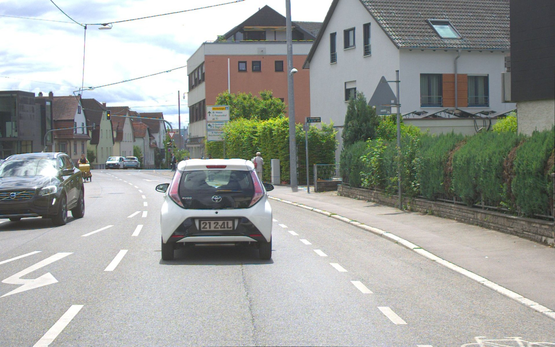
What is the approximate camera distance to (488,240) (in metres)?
16.9

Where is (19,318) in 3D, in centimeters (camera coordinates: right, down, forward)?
(-240, 139, 929)

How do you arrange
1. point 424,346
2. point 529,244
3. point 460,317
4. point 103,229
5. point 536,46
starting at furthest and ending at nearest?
point 536,46 > point 103,229 > point 529,244 > point 460,317 > point 424,346

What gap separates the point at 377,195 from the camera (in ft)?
97.0

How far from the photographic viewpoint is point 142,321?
915 cm

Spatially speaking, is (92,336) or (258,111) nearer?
(92,336)

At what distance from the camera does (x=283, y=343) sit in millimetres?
8134

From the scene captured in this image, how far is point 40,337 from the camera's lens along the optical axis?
8379mm

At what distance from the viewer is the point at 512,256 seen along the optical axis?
1459 centimetres

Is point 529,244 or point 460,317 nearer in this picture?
point 460,317

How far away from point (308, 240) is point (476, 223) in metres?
3.80

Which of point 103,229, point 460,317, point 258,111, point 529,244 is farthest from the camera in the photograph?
point 258,111

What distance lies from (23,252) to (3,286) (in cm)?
427

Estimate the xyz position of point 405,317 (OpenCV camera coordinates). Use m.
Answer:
(1.25, 1.41, 9.60)

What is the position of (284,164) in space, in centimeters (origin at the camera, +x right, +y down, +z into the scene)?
(43, -25, 4673)

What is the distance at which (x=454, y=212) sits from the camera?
21355mm

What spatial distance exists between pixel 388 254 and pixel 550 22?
12999 millimetres

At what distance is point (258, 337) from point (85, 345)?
144 cm

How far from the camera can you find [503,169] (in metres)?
17.9

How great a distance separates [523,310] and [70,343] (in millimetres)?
4678

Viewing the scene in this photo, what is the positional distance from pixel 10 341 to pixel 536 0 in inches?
843

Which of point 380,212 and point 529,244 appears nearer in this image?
point 529,244

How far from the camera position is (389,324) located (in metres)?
9.15
